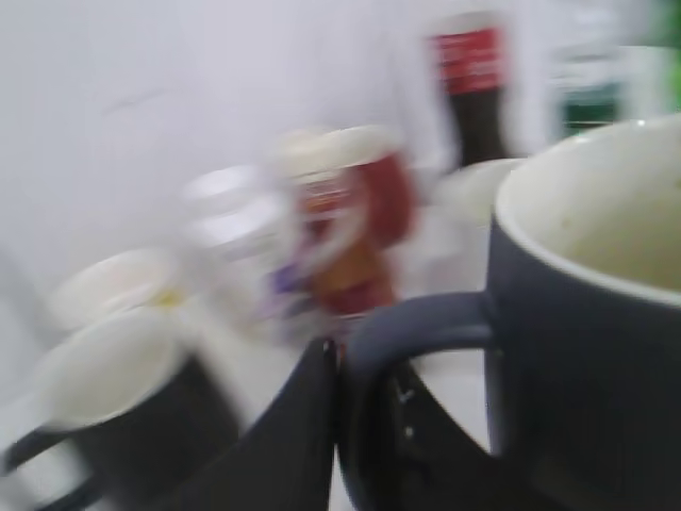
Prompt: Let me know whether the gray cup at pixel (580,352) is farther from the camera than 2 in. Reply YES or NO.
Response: YES

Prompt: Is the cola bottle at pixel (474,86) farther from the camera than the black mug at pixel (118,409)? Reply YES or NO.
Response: YES

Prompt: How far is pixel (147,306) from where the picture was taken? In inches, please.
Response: I'd say 12.2 in.

